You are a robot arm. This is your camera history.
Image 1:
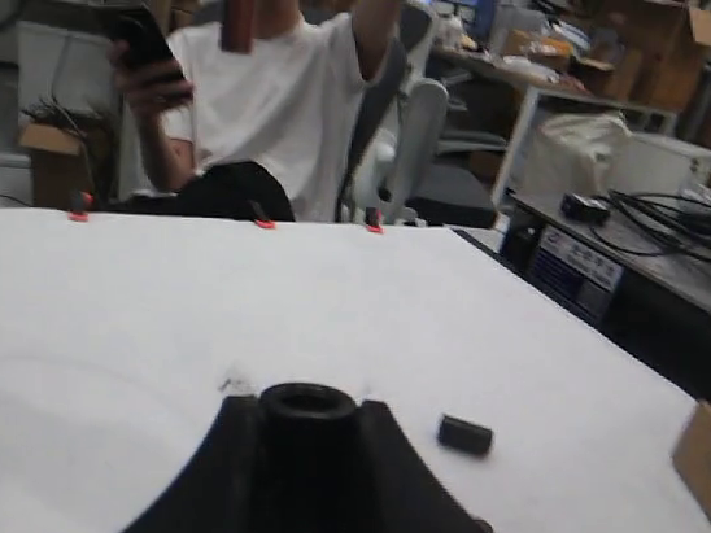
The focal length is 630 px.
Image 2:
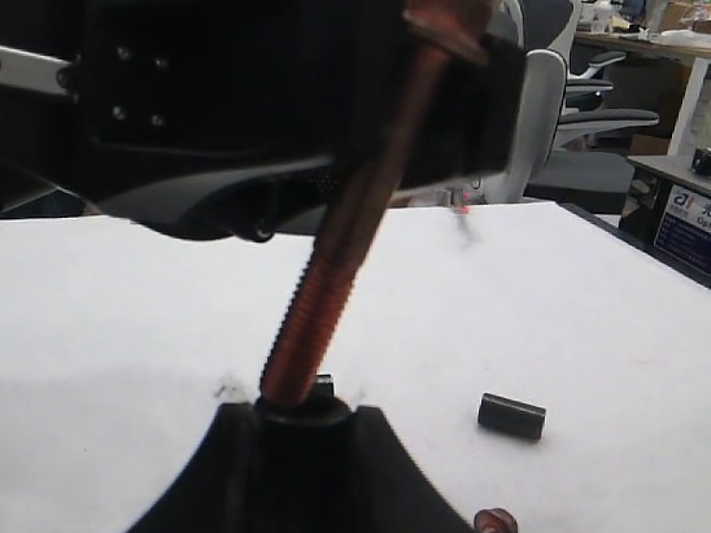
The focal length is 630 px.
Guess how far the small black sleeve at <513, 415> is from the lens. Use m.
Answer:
I'd say 0.342 m.
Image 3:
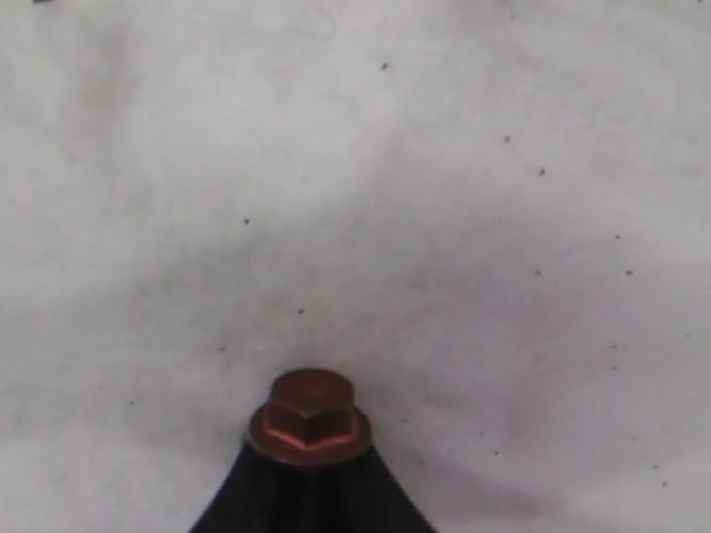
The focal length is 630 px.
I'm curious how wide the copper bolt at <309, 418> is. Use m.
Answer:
Best guess: 0.020 m.
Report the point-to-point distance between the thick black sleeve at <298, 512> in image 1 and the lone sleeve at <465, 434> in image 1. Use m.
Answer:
~0.335 m
